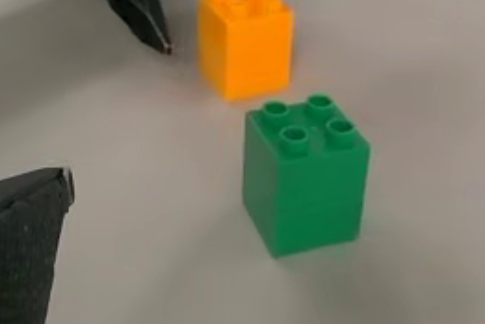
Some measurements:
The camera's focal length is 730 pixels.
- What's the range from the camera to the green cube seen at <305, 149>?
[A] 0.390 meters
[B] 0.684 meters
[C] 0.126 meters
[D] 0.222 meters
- [D]
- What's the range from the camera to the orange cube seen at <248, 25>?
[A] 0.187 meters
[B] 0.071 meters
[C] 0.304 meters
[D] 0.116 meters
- [C]
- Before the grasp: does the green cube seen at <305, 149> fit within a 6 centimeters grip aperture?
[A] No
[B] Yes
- [B]
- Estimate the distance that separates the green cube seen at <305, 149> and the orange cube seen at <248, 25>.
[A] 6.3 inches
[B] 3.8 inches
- [B]
